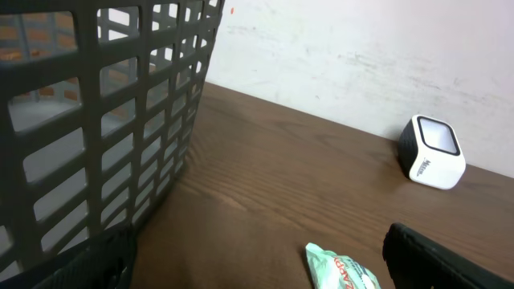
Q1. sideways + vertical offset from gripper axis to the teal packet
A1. Approximately 0.074m to the right and 0.138m down.

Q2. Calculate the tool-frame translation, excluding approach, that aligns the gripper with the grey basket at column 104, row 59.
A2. It's 0.062m to the left and 0.057m up in the gripper's frame.

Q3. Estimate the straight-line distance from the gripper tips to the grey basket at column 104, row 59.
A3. The gap is 0.093m.

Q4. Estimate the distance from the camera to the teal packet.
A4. The teal packet sits about 0.238m away.

